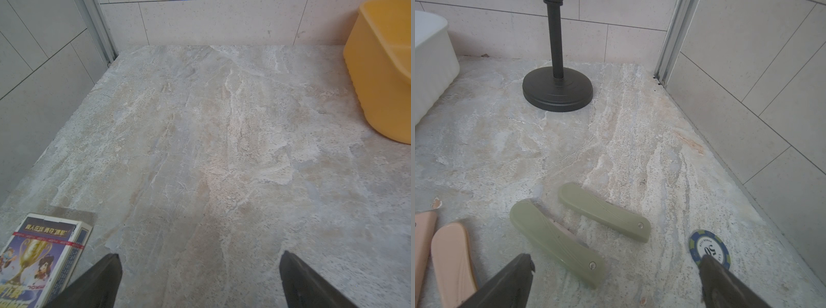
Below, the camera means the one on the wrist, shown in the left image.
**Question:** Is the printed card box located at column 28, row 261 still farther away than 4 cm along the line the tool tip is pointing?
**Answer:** no

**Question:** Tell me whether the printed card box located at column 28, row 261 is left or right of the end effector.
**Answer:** left

